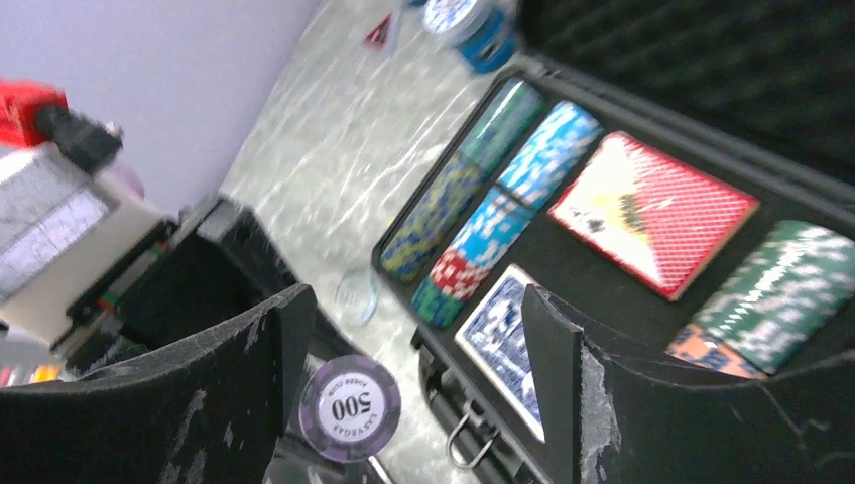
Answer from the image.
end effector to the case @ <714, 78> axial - 15.0 cm.
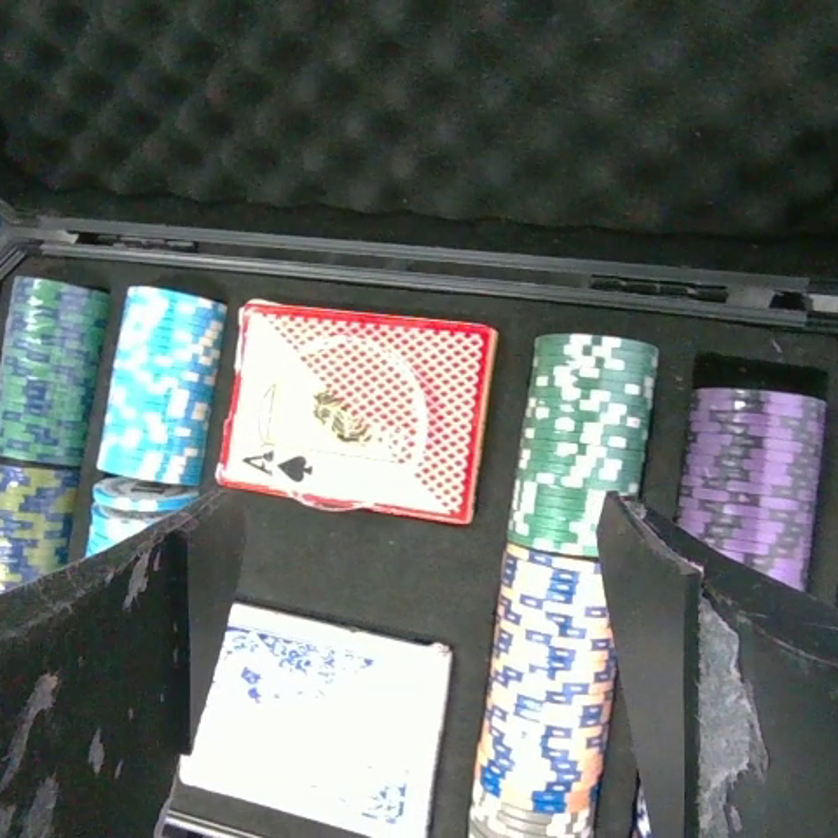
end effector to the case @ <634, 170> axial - 13.1 cm.
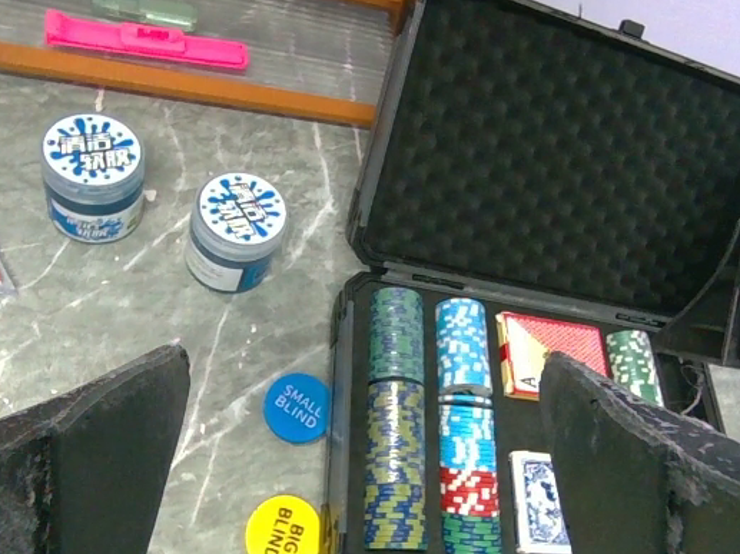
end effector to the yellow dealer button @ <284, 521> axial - 5.4 cm.
